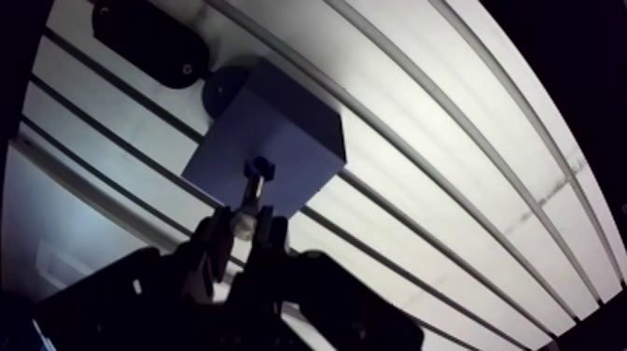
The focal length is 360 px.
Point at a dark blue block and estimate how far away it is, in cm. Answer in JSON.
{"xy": [277, 124], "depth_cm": 19.6}
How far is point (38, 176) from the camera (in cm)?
29.2
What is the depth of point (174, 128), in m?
0.28
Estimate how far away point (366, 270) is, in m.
0.36
